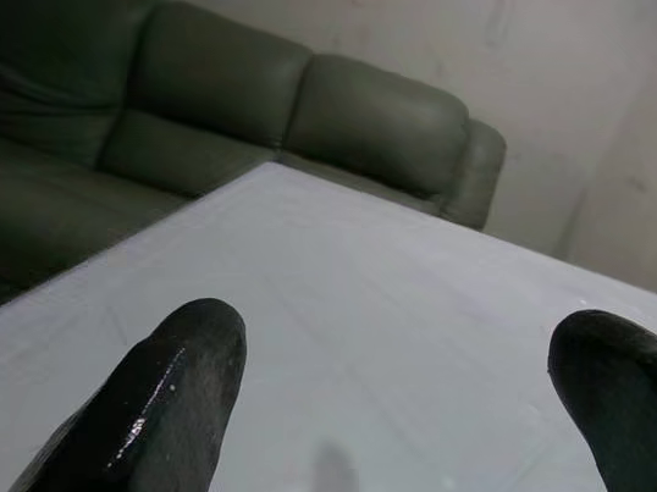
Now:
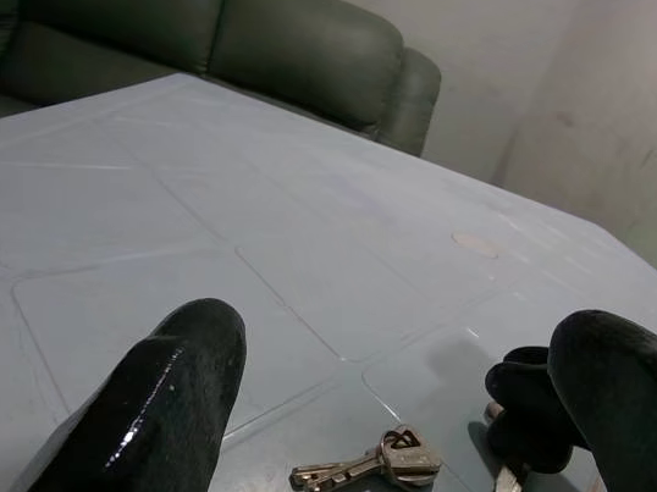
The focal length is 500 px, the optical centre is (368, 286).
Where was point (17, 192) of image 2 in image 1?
hidden
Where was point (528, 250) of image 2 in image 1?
hidden
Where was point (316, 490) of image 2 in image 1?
out of view
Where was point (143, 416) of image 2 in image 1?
on the gripper
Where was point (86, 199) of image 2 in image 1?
hidden
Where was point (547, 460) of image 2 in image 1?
out of view
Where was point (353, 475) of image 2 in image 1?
out of view
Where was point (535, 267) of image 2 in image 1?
hidden
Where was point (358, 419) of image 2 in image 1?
out of view
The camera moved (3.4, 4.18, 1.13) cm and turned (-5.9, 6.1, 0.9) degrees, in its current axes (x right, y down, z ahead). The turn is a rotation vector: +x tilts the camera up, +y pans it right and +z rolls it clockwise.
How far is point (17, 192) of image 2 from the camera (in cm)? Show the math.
Match in image 1: hidden, so can't triangulate
Depth ≈ 25.2 cm
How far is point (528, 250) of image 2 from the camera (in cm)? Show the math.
Match in image 1: hidden, so can't triangulate
Depth ≈ 54.0 cm
